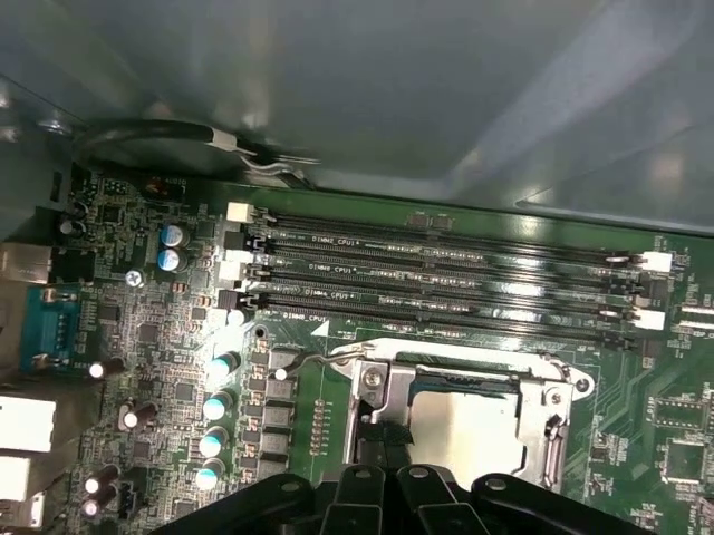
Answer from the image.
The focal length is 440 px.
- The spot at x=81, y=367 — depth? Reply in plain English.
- The spot at x=81, y=367 appears at a camera distance of 17.1 centimeters.
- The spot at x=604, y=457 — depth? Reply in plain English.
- The spot at x=604, y=457 appears at a camera distance of 17.4 centimeters.
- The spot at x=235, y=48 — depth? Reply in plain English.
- The spot at x=235, y=48 appears at a camera distance of 7.6 centimeters.
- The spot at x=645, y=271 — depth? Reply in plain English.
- The spot at x=645, y=271 appears at a camera distance of 15.9 centimeters.
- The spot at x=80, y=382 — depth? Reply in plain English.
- The spot at x=80, y=382 appears at a camera distance of 16.1 centimeters.
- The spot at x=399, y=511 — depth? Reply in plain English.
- The spot at x=399, y=511 appears at a camera distance of 10.8 centimeters.
